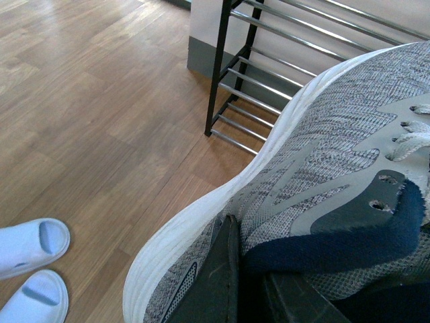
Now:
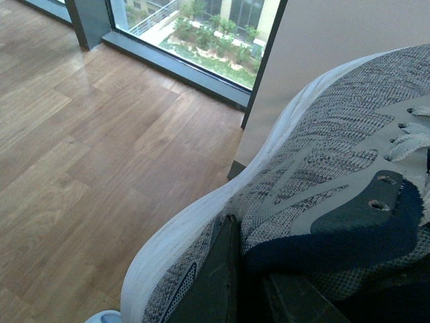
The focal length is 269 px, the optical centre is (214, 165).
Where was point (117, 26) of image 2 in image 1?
hidden
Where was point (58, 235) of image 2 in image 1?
hidden
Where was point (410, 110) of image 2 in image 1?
moved
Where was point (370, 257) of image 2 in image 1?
on the gripper
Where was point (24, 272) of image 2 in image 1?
hidden
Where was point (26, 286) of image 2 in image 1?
hidden
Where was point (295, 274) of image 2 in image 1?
on the gripper
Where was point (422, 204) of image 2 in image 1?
on the gripper
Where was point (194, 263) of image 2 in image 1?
on the gripper
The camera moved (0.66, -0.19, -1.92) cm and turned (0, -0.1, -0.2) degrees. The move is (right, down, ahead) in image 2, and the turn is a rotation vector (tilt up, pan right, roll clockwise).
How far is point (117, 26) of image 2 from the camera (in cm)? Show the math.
Same point in image 1: hidden, so can't triangulate
Depth by eye ≈ 136.9 cm
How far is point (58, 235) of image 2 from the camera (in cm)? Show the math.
Same point in image 1: hidden, so can't triangulate
Depth by eye ≈ 81.4 cm
